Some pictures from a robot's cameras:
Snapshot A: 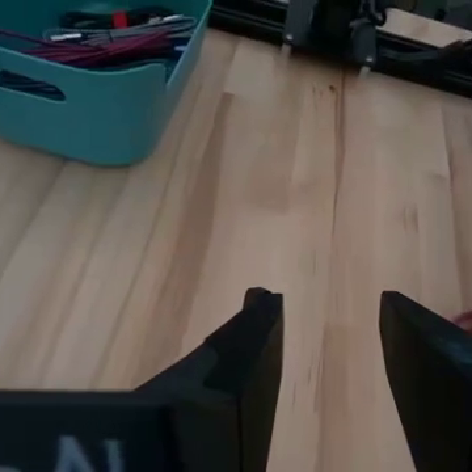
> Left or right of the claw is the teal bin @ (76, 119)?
Left
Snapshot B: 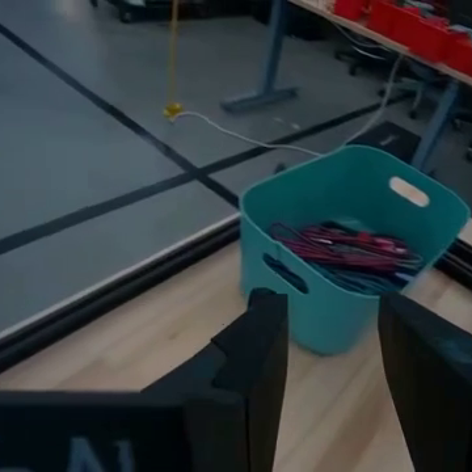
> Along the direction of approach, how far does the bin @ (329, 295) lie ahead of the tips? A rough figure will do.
10 inches
